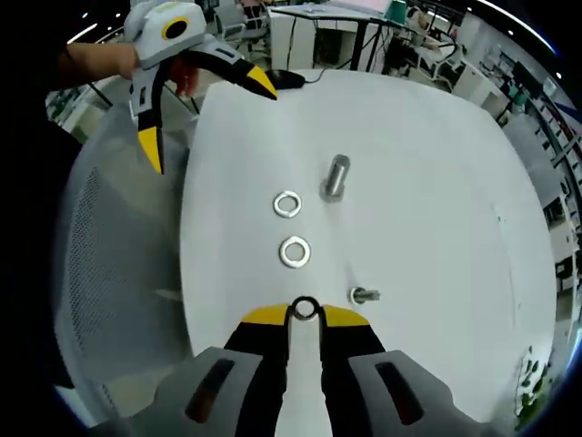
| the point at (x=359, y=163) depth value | 26.9 cm |
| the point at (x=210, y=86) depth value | 36.5 cm |
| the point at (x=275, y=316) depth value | 9.2 cm |
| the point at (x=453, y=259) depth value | 21.6 cm |
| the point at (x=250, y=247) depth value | 22.2 cm |
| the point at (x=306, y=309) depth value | 19.3 cm |
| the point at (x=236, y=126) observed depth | 29.7 cm |
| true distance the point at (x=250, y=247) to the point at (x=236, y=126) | 21.9 cm |
